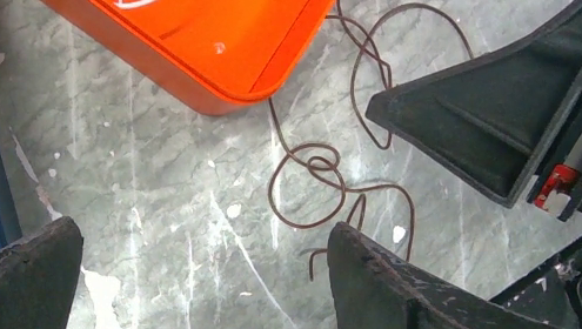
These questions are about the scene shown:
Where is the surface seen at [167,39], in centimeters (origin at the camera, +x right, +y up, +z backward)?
(-6.4, 6.5, -25.8)

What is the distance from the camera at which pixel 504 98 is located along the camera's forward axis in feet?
0.694

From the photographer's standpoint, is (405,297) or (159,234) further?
(159,234)

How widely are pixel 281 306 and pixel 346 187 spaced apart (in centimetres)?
7.8

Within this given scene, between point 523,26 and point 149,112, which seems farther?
point 523,26

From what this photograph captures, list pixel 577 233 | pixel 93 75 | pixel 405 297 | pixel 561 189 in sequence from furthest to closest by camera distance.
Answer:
1. pixel 577 233
2. pixel 93 75
3. pixel 561 189
4. pixel 405 297

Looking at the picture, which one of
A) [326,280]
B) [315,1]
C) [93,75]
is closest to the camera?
[93,75]

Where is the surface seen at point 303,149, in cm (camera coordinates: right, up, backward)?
(0.6, 0.8, -29.3)

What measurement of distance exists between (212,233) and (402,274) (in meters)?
0.180

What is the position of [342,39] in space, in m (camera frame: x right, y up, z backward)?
(0.029, 0.073, -0.303)

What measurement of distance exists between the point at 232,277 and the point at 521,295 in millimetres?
204

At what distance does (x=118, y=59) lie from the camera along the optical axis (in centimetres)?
25.0

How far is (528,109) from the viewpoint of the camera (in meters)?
0.208

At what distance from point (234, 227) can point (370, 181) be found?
8.9cm

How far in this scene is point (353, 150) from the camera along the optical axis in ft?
1.006

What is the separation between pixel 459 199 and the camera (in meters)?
0.338

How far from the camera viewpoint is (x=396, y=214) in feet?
1.047

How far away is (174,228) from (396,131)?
0.122m

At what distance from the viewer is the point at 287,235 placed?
289 millimetres

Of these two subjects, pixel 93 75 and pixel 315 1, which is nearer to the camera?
pixel 93 75

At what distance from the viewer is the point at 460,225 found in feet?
1.112

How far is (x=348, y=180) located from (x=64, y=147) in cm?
16.0

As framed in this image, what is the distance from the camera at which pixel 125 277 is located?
0.252 m
